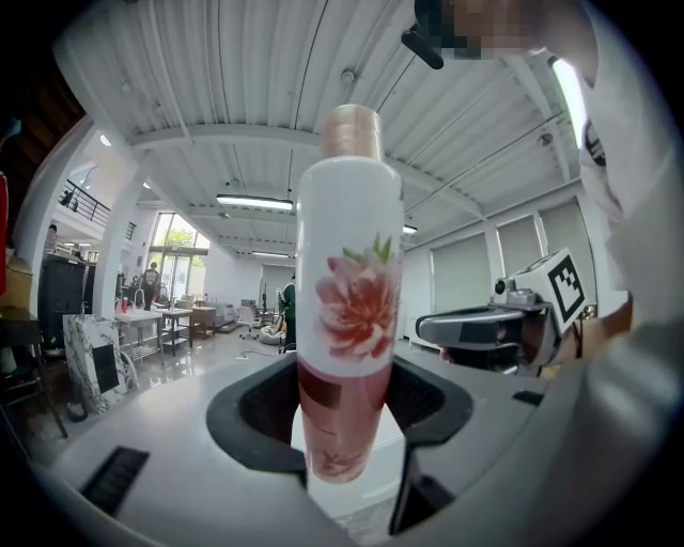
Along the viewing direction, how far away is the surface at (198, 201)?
That's 2.49 m.
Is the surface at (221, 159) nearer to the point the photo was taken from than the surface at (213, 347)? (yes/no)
Yes
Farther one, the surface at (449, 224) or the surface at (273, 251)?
The surface at (273, 251) sits farther back.
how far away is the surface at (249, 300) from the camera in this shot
That's 5.40 m.
